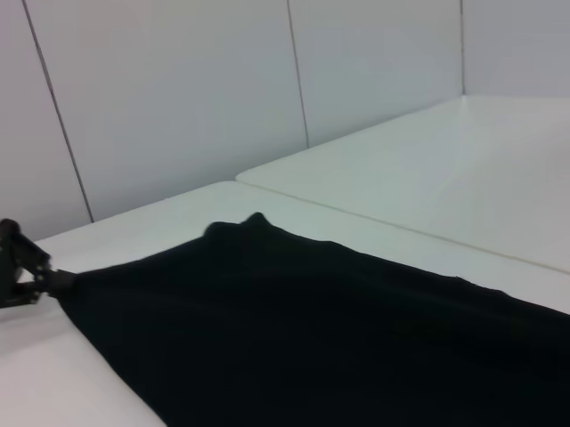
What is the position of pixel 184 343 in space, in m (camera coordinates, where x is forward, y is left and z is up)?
(0.420, 0.082, -0.100)

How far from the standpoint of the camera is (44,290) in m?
0.519

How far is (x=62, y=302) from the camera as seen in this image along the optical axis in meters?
0.520

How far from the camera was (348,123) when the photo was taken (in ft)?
3.370

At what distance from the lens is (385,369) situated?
35.8 cm

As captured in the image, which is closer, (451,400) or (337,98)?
(451,400)

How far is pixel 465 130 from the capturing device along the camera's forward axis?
3.005ft

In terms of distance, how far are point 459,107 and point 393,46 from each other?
7.22 inches

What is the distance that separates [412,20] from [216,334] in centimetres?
83.1

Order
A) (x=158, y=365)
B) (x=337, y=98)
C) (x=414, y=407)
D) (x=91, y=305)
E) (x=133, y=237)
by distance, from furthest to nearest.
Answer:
1. (x=337, y=98)
2. (x=133, y=237)
3. (x=91, y=305)
4. (x=158, y=365)
5. (x=414, y=407)

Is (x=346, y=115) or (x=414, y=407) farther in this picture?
(x=346, y=115)

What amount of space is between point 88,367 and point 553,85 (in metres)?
0.932

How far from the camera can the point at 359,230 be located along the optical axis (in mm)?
584

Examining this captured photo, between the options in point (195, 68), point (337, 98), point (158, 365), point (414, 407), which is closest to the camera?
point (414, 407)

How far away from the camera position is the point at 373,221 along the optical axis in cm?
60.3

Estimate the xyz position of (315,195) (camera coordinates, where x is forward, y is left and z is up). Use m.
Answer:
(0.724, -0.034, 0.027)

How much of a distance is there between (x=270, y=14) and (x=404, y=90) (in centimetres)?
33.4

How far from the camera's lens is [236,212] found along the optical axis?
709 mm

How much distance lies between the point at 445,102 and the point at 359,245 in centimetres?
70.0

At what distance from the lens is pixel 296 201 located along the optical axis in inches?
28.11

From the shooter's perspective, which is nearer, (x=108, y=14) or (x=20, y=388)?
(x=20, y=388)

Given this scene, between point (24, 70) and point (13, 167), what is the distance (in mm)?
131

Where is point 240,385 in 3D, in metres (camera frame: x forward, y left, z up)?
(0.365, 0.034, -0.115)
